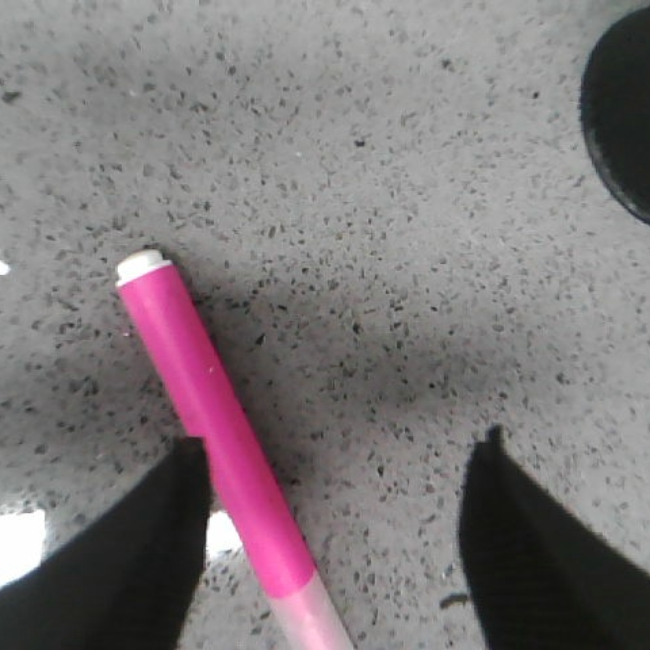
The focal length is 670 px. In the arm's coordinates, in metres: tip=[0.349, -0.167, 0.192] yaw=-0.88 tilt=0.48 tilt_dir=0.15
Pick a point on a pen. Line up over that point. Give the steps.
Pen: pixel (214, 427)
Where the gripper would land: (261, 420)
Error right in the picture ≈ -0.014 m
Error up in the picture ≈ 0.000 m
Picture right, in the arm's axes = (cos(yaw), sin(yaw)) = (cos(-0.88), sin(-0.88)) = (0.637, -0.771)
Picture up, in the arm's axes = (-sin(yaw), cos(yaw)) = (0.771, 0.637)
Move = error right × picture right + error up × picture up = -0.014 × (0.637, -0.771) + 0.000 × (0.771, 0.637) = (-0.009, 0.011) m
Goal = tip + move = (0.349, -0.167) + (-0.009, 0.011) = (0.340, -0.156) m
Distance to move = √((-0.009)² + 0.011²) = 0.014 m
Lined up before the move (within 0.02 m)? 0.014 < 0.02, so yes
